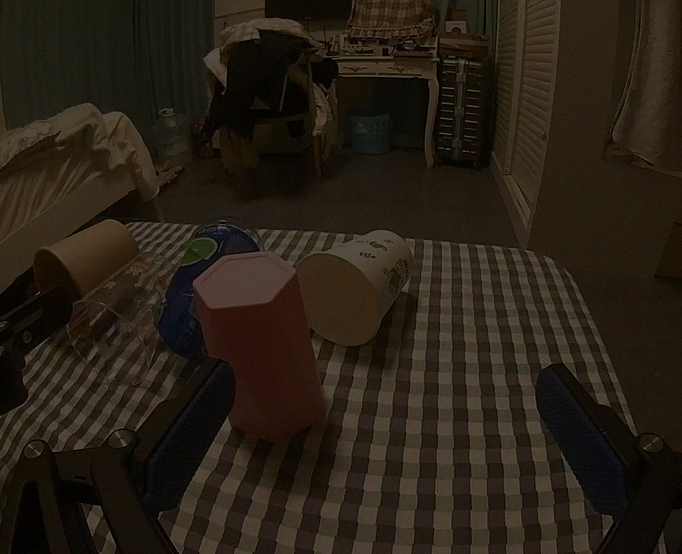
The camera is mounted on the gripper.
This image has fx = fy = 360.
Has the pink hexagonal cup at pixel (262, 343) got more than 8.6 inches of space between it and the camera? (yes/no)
no
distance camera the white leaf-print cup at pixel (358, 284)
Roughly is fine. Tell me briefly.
Maybe 9 inches.
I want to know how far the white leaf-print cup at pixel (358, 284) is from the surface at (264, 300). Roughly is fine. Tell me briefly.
Estimated: 3 inches.
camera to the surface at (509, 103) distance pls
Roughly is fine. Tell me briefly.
About 66 inches.
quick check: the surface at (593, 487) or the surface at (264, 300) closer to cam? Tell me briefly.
The surface at (593, 487) is in front.
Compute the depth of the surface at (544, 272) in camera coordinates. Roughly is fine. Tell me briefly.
I'd estimate 13 inches.
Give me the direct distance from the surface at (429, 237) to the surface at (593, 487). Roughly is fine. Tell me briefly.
roughly 57 inches
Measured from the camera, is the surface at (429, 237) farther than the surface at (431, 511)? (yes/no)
yes
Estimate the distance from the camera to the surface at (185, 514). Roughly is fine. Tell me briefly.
Its depth is about 6 inches.
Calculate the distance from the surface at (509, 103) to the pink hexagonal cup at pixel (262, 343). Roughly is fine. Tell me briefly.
Roughly 80 inches.
